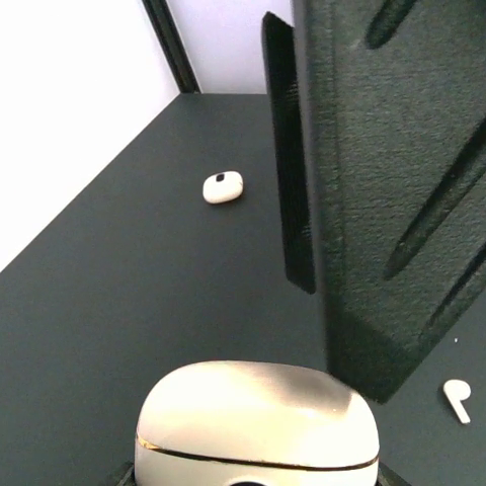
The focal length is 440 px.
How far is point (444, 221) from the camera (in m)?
0.07
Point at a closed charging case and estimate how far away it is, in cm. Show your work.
Position in the image: (257, 430)
Opposite edges: (138, 423), (375, 423)
Apparent size = 375 - 138 = 237 px
Actual size ≈ 4.9 cm
Depth = focal length × actual size / apparent size = 440 × 4.9 / 237 = 9.1 cm
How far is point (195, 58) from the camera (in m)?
0.85
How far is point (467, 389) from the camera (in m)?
0.34
